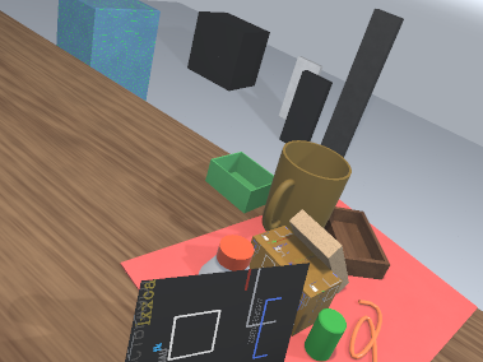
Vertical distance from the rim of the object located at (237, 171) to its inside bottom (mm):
39 millimeters
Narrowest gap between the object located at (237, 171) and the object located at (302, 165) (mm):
12 millimeters
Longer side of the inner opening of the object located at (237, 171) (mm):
86 millimeters
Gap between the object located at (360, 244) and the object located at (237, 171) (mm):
76 millimeters
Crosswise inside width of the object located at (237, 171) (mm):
63 millimeters
